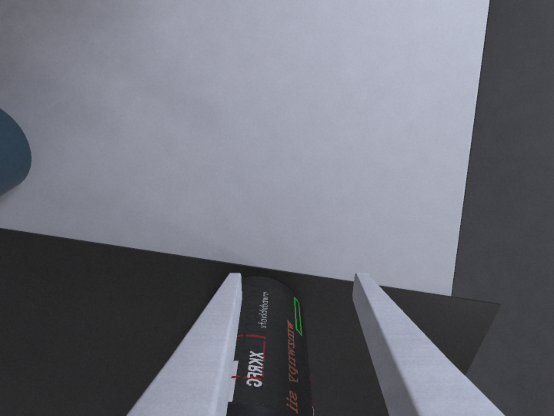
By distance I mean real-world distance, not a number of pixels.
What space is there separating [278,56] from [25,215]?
0.663ft

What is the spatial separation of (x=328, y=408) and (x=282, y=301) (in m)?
0.143

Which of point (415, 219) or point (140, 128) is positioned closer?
point (140, 128)

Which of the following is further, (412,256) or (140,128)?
(412,256)

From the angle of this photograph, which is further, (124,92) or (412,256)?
(412,256)

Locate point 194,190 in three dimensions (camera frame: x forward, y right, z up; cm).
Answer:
(22.6, -5.6, 1.2)

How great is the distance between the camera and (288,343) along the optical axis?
0.193 metres

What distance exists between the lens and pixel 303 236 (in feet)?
0.780

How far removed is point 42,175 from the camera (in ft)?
0.732

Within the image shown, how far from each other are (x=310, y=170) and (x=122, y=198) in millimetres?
128

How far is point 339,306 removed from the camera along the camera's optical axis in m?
0.258

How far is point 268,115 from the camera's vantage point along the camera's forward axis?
0.208 metres

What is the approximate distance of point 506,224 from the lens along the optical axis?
75.0cm

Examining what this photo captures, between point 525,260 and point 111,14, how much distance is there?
0.822 metres

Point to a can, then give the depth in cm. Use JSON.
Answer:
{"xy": [270, 353], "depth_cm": 17.9}

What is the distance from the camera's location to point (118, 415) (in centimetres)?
30.5

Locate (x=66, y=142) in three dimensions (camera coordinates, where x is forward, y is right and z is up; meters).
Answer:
(0.215, -0.134, 0.042)

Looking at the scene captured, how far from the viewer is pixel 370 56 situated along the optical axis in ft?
0.639
